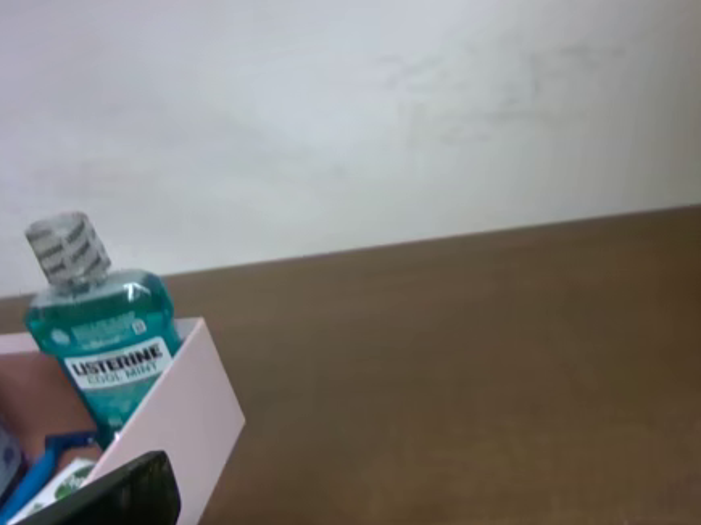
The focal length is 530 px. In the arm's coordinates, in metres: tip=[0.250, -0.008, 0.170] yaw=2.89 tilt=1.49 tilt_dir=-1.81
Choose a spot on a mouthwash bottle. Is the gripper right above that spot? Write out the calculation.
Mouthwash bottle: pixel (100, 314)
Going straight down, the gripper lands: below the picture
Error right in the picture ≈ -0.201 m
Error up in the picture ≈ 0.189 m
Picture right, in the arm's axes = (cos(yaw), sin(yaw)) = (cos(2.89), sin(2.89)) = (-0.969, 0.249)
Picture up, in the arm's axes = (-sin(yaw), cos(yaw)) = (-0.249, -0.969)
Move = error right × picture right + error up × picture up = -0.201 × (-0.969, 0.249) + 0.189 × (-0.249, -0.969) = (0.148, -0.233) m
New position = tip + move = (0.250, -0.008) + (0.148, -0.233) = (0.398, -0.241) m
Length of the move = √(0.148² + (-0.233)²) = 0.276 m
Lined up (within 0.02 m)? 0.276 ≥ 0.02, so no
